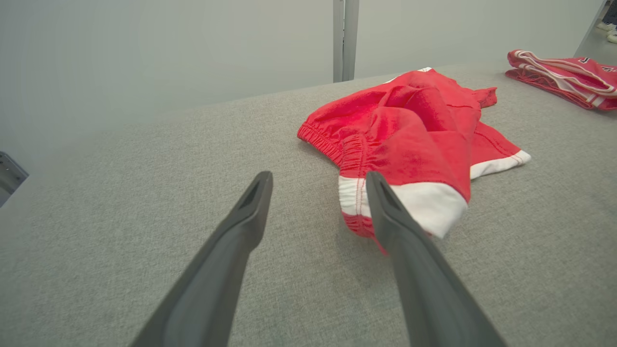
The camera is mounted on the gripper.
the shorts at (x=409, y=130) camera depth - 16 cm.
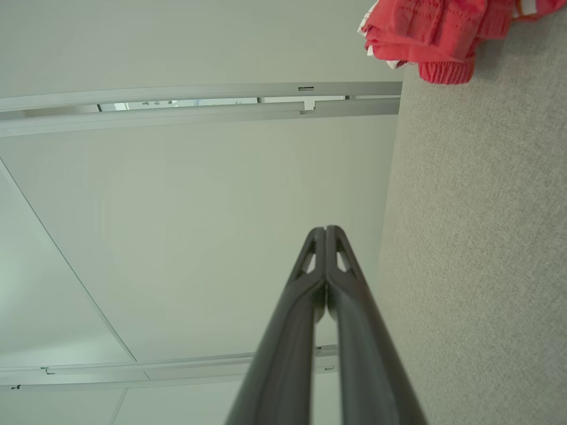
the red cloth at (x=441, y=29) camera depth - 14 cm.
